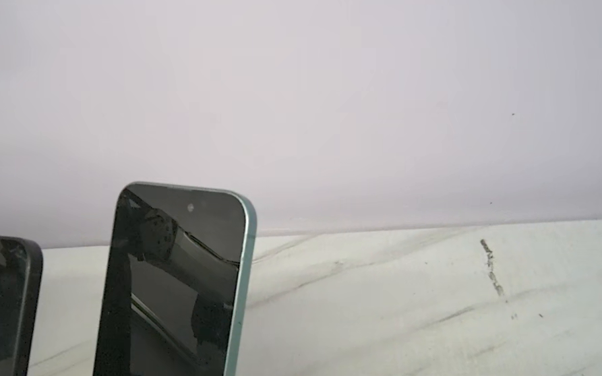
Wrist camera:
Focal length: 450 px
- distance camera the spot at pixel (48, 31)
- approximately 0.448 m
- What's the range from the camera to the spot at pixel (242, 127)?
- approximately 0.469 m
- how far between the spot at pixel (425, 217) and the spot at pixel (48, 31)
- approximately 0.424 m
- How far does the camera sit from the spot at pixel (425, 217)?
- approximately 0.489 m
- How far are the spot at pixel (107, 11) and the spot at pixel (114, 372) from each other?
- approximately 0.363 m
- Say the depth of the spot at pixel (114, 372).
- approximately 0.182 m
